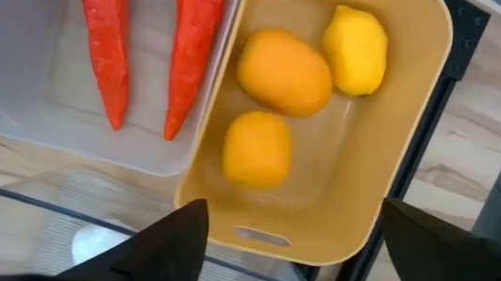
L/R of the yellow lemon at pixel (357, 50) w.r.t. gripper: Right
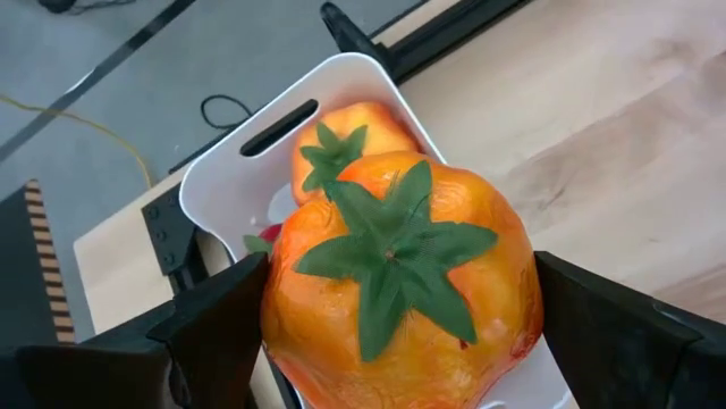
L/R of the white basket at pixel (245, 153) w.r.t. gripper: Left
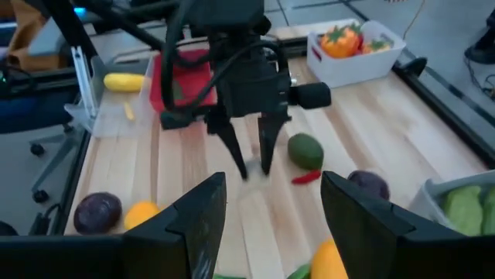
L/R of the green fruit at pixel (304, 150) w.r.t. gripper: Right
